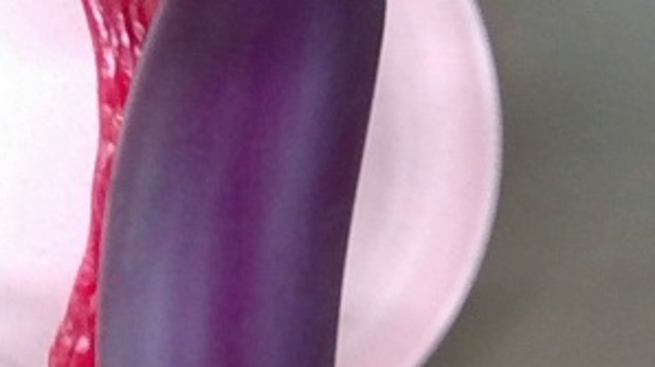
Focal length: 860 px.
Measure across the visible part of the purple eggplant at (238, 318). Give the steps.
True span ≈ 3.5 cm
Endpoints: (102, 303), (338, 329)
Span in the image = √((338 - 102)² + (329 - 303)²) = 237 px
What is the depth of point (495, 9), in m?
0.214
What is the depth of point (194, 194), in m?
0.116
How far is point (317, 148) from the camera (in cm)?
11.8
